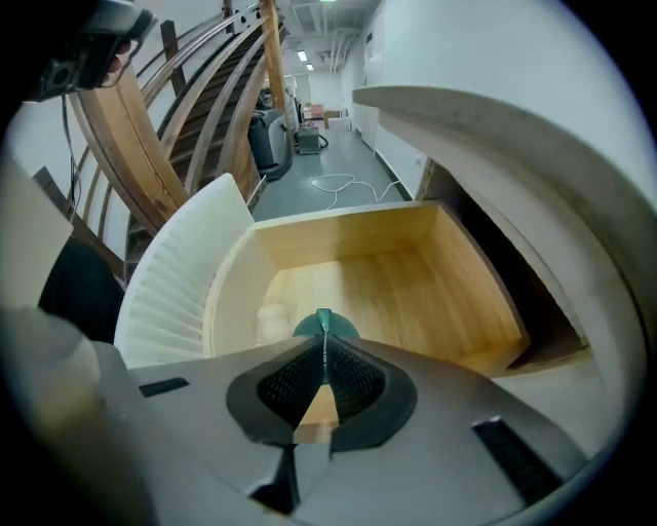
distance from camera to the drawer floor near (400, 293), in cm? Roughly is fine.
24
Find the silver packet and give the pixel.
can't see any silver packet
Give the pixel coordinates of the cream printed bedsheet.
not found
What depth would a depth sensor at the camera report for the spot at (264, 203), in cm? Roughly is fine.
135
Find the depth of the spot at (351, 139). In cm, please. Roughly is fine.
257
